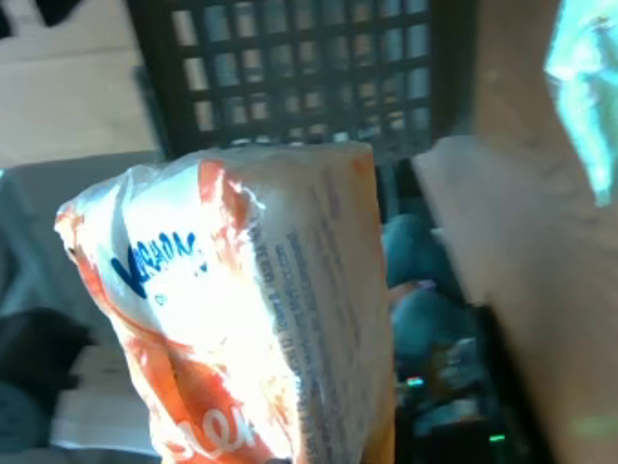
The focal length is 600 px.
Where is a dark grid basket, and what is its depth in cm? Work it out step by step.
Location: (289, 39)
Edges: (145, 56), (432, 56)
Apparent size = 432 - 145 = 287 px
Actual size ≈ 23.1 cm
Distance = focal length · actual size / apparent size = 600 · 23.1 / 287 = 48.3 cm
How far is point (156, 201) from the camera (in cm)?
8.7
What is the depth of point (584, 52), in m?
0.232
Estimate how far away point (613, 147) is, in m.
0.252
